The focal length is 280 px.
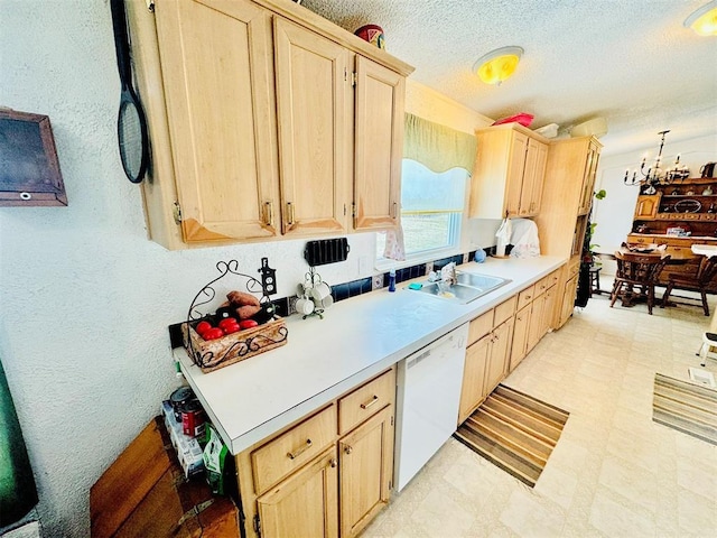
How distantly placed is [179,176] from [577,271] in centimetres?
434

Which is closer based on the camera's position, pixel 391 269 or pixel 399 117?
pixel 399 117

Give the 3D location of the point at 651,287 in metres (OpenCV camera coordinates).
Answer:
(4.12, 0.26, 3.93)

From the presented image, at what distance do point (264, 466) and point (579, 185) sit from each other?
366 cm

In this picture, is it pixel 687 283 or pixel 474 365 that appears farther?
pixel 687 283

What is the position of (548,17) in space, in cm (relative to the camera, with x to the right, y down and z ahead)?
(92, -122, 136)

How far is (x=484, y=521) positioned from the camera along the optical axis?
4.56 feet

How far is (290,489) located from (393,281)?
1309 millimetres

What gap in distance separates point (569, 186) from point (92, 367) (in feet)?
13.1

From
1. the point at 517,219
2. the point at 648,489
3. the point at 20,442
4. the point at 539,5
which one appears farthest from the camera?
the point at 517,219

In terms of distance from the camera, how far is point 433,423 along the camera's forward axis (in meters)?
1.54

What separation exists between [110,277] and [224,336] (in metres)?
0.46

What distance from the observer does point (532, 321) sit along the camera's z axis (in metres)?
2.64

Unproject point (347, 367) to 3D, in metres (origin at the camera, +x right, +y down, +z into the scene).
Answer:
(-0.04, 0.37, 1.06)

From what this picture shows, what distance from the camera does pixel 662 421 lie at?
202 centimetres

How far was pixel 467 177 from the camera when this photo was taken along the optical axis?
8.60 feet

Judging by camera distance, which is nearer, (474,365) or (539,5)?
(539,5)

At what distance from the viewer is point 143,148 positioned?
2.73ft

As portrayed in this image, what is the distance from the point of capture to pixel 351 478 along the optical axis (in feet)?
3.79

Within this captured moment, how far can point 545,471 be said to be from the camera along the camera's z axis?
1.66m

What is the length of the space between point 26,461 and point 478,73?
2789 millimetres

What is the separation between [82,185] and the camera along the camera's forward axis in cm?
93

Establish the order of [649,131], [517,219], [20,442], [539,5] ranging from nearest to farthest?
[20,442]
[539,5]
[517,219]
[649,131]
